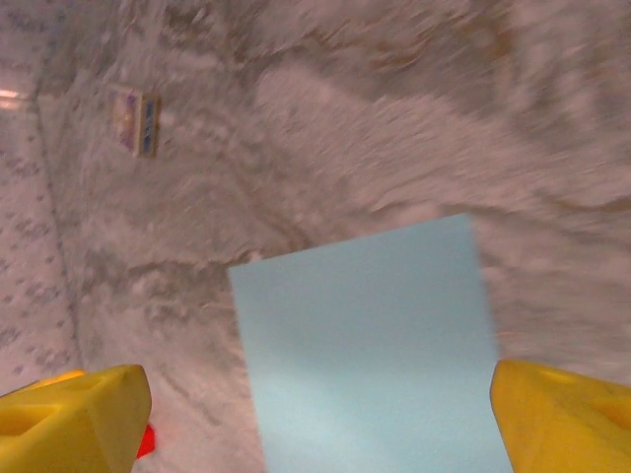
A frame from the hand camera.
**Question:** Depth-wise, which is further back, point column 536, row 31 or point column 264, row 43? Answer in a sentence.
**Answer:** Of the two, point column 536, row 31 and point column 264, row 43, the farther is point column 264, row 43.

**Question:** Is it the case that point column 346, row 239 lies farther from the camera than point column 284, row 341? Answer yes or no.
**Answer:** no

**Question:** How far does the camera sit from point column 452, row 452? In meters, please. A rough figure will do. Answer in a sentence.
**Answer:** The distance from the camera to point column 452, row 452 is 0.19 m.

